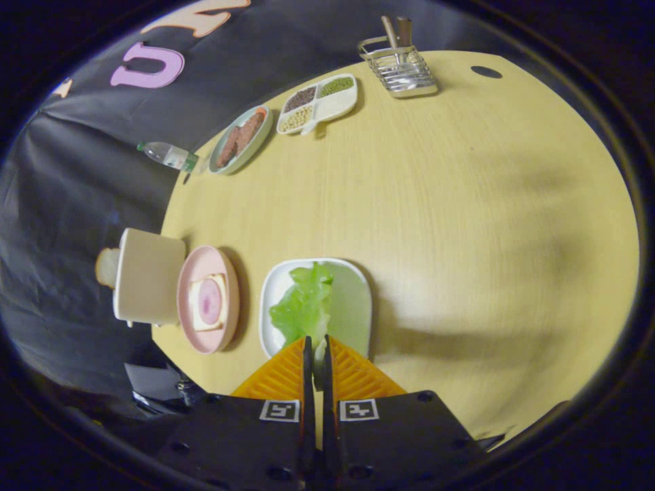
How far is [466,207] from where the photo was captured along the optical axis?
0.582 feet

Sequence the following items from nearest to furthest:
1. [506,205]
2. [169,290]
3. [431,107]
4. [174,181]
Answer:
[506,205] → [431,107] → [169,290] → [174,181]

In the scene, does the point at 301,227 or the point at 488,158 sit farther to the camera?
the point at 301,227

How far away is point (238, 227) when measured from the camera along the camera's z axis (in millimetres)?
359

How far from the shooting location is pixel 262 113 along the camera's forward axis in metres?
0.41

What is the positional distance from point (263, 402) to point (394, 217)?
205 mm

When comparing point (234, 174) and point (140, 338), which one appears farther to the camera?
point (140, 338)

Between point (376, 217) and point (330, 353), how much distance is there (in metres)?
0.16

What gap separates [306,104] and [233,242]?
31.1 cm

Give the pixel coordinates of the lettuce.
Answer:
(302, 307)

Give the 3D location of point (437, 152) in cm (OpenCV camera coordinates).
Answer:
(12.1, -11.9, 20.7)

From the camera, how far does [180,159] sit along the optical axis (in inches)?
18.59

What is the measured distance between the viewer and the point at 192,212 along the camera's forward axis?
20.03 inches

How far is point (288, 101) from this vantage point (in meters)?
0.37

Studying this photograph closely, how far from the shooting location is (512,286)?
13.4 cm

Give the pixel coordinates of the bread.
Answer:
(208, 302)

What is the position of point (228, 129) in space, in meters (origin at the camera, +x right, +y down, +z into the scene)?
(-0.256, -0.352, 0.472)

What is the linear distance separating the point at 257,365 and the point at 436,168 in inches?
14.13

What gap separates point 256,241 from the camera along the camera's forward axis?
320 millimetres
